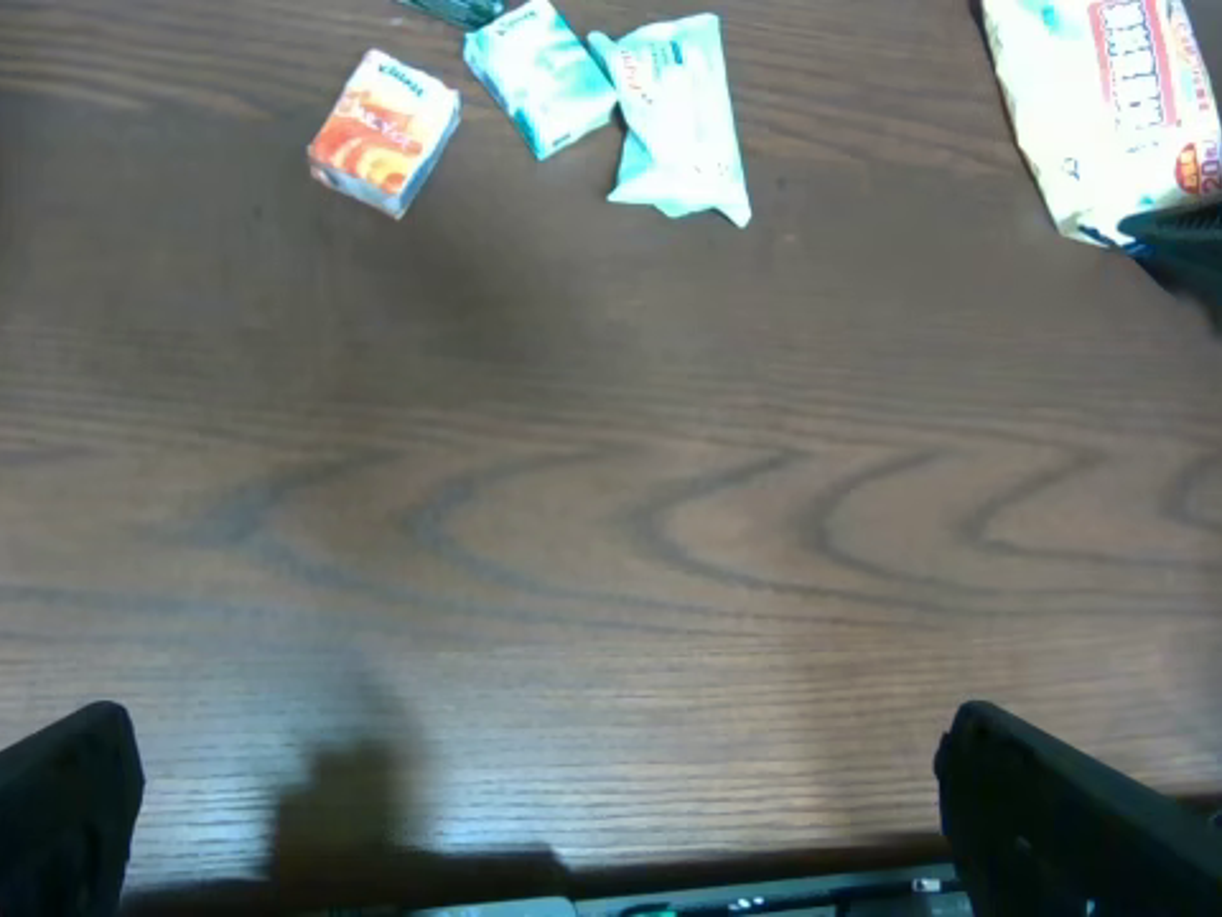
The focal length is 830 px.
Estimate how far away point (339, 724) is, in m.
0.382
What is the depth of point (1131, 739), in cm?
45.4
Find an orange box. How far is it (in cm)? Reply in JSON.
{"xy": [398, 113], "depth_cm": 42.1}
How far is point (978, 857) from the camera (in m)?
0.084
